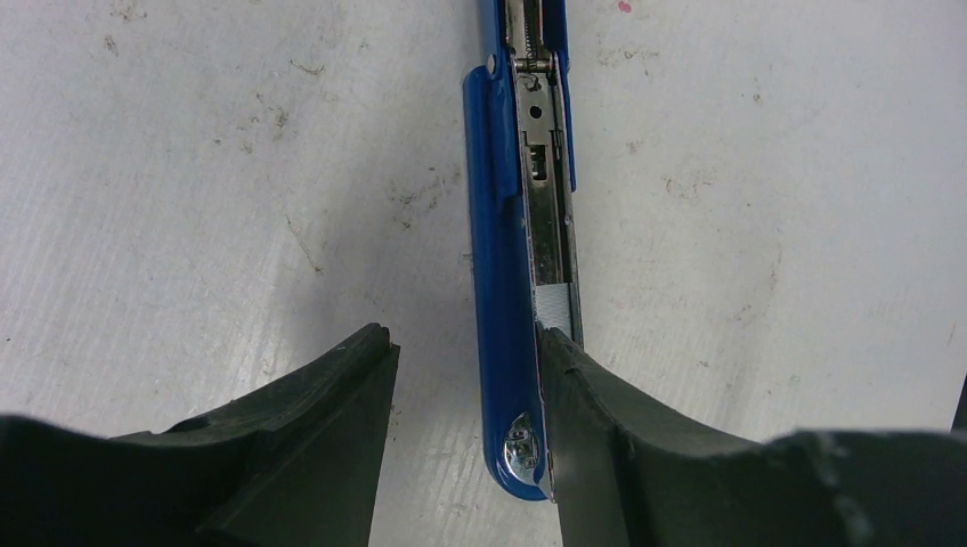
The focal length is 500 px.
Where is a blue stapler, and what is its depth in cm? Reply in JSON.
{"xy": [514, 88], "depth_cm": 15.2}
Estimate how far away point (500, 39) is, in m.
0.15
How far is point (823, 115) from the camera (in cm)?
20.7
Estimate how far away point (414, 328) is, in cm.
17.1
